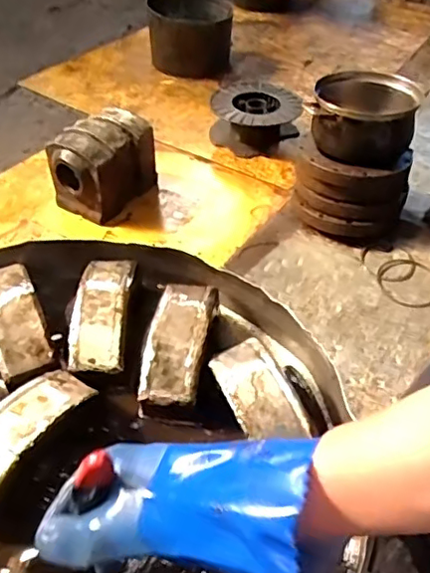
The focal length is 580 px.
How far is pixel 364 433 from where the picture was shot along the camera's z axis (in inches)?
13.23

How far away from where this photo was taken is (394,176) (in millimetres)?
1163

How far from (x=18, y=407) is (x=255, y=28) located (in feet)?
5.779

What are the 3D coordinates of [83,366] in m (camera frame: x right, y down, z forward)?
(-0.138, 0.084, 0.616)

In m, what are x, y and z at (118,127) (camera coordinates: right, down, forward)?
(-0.214, -0.356, 1.338)

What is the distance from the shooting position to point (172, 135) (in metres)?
1.607

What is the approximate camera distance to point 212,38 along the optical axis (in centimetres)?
173.2

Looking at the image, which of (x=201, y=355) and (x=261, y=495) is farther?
(x=201, y=355)

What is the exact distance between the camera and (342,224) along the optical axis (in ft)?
3.955

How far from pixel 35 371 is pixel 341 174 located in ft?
2.511

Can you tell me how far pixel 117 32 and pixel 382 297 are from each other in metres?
1.486

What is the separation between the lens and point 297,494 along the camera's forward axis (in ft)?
1.067

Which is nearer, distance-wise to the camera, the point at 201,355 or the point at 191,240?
the point at 201,355

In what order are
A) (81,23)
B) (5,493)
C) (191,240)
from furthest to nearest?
(81,23) > (191,240) > (5,493)

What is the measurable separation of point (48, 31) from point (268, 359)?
205.0cm

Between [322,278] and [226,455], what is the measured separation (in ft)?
2.723

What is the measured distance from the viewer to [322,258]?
121.1 centimetres

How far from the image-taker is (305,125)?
1555mm

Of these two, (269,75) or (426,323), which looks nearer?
(426,323)

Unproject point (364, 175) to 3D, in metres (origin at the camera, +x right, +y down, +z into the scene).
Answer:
(0.297, -0.219, 1.153)

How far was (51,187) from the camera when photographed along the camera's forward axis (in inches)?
56.86

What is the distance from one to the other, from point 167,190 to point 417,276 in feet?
2.069

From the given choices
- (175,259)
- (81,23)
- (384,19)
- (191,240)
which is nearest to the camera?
(175,259)
